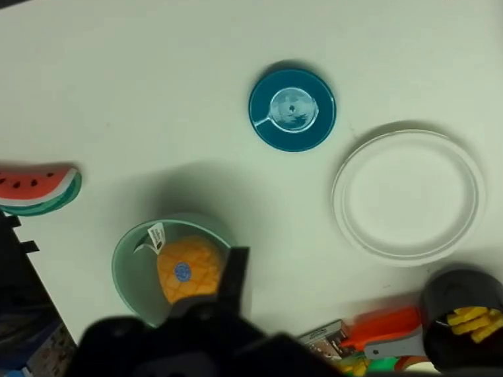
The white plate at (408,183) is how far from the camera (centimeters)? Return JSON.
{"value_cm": 57.0}
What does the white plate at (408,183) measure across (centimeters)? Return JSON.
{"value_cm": 17.3}
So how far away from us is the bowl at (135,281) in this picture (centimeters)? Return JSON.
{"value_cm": 60.0}
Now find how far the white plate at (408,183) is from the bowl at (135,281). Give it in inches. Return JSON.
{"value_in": 13.9}
